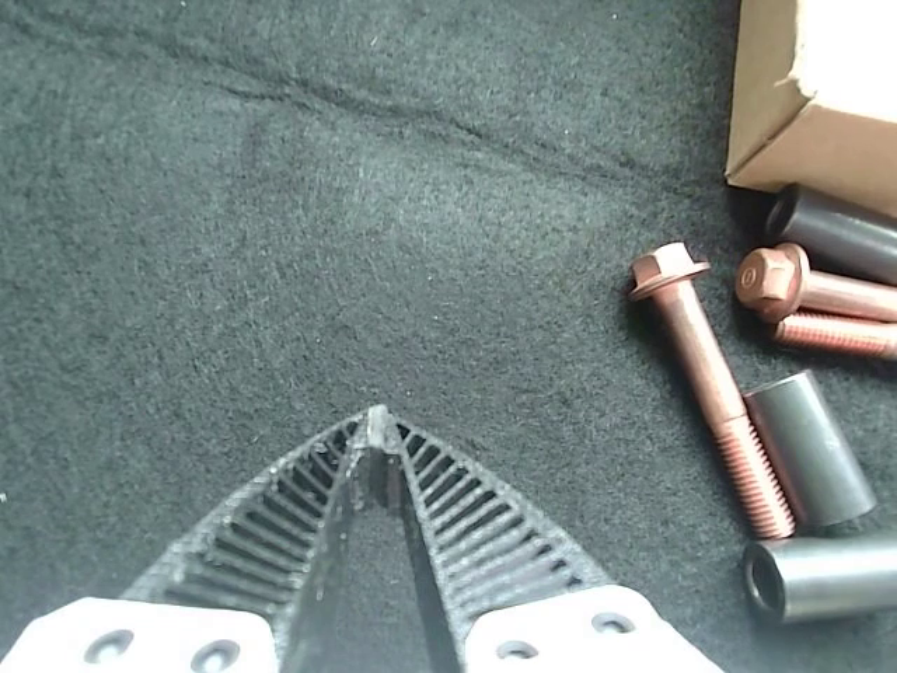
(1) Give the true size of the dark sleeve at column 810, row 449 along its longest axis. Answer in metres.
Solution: 0.035 m.
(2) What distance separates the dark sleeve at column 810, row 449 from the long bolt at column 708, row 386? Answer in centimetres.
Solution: 2.6 cm.
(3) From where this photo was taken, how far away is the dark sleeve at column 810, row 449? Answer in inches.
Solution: 5.9 in.
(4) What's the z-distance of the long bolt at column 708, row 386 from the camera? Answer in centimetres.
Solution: 15.8 cm.
